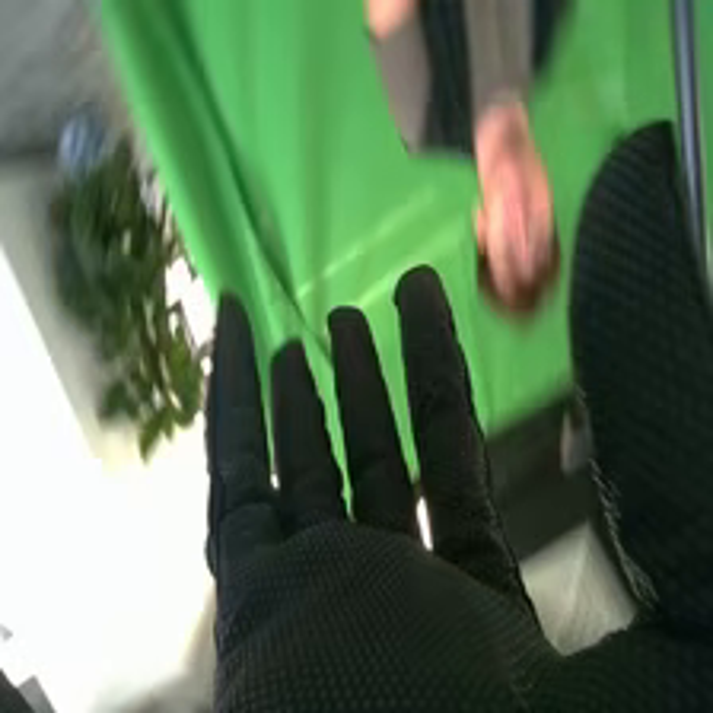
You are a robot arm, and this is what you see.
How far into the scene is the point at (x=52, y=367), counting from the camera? 266 centimetres
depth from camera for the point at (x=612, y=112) 121 centimetres
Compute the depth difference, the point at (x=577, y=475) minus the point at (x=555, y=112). 118 centimetres
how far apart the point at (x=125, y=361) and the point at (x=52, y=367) 46 centimetres
